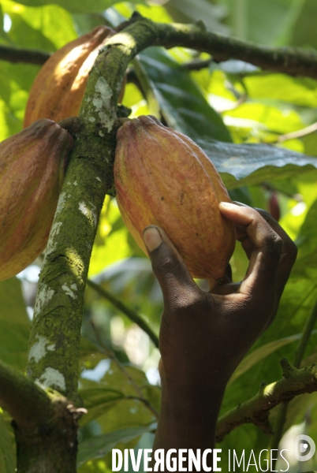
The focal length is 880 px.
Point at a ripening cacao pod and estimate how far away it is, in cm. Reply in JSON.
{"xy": [173, 195], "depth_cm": 71.6}
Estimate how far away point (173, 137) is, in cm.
75.8
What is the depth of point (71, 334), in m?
0.610
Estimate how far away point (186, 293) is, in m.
0.667
